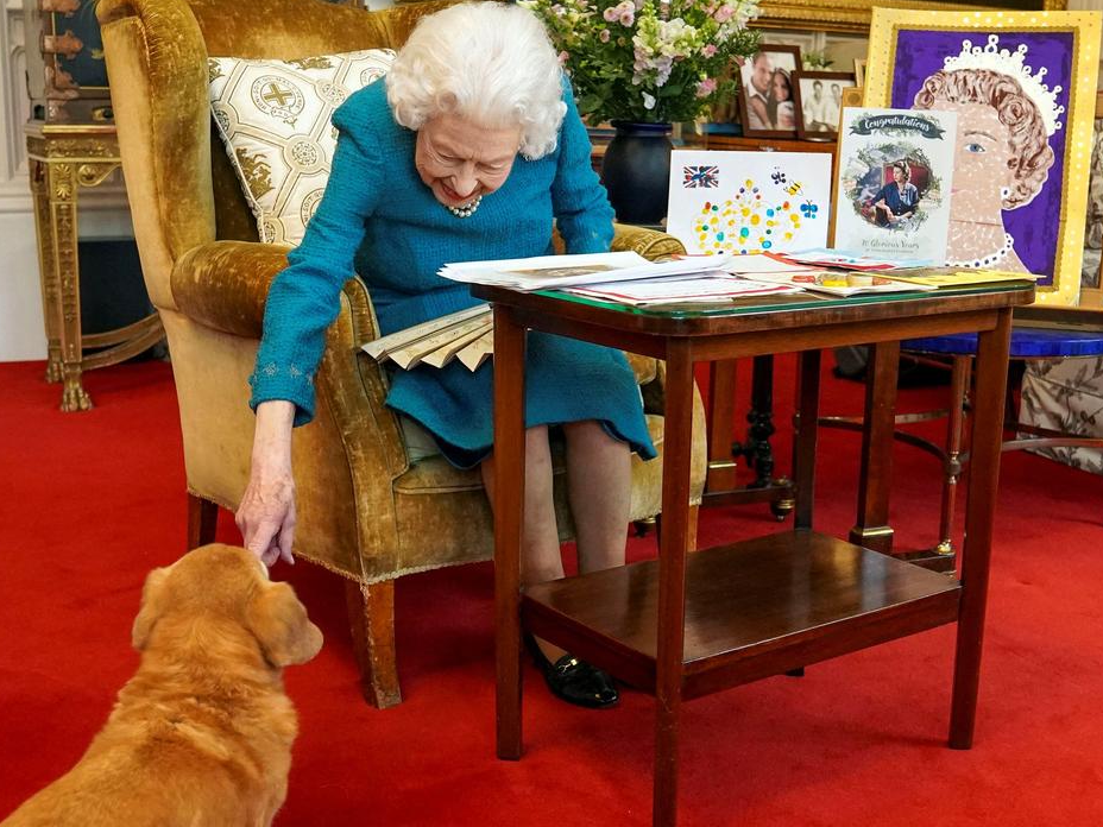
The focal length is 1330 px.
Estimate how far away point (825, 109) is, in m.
5.340
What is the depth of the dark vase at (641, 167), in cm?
298.4
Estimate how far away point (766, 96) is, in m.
5.348
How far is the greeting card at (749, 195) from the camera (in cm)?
246.9
